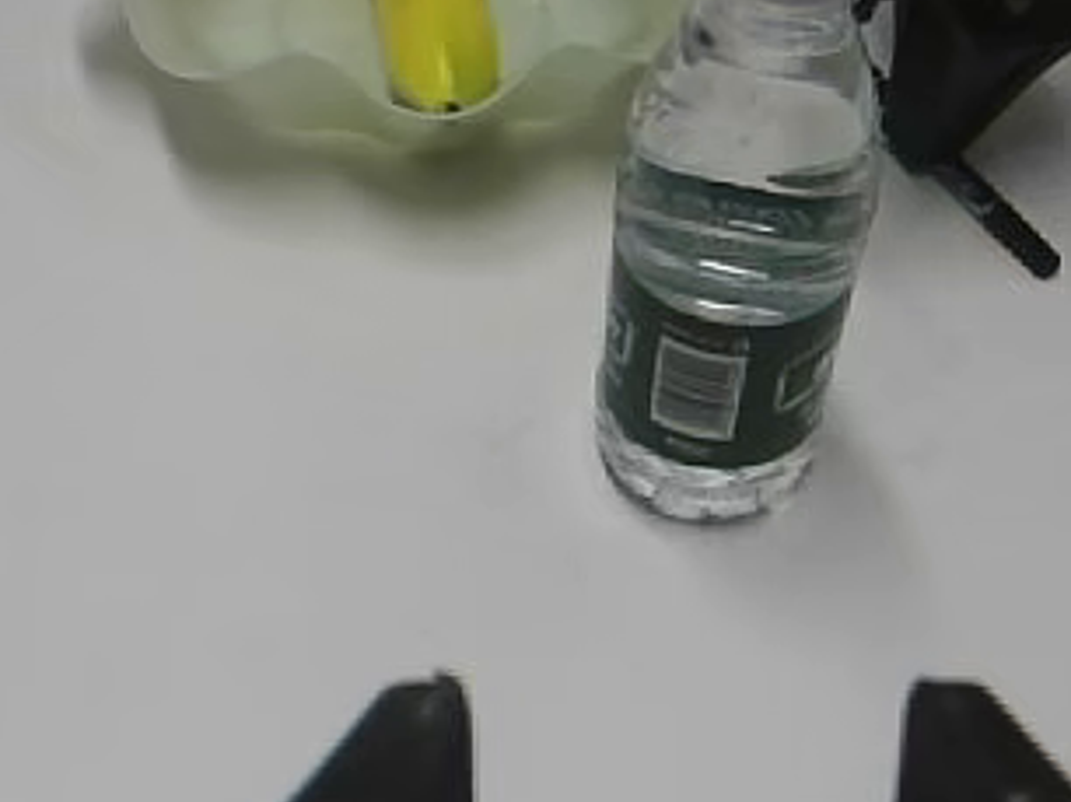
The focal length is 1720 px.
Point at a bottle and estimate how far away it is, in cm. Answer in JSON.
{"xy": [750, 169], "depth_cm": 35.9}
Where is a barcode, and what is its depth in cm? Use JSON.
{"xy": [694, 386], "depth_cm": 40.0}
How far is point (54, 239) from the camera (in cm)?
48.8
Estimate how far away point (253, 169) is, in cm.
51.5
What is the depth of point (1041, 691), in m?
0.414
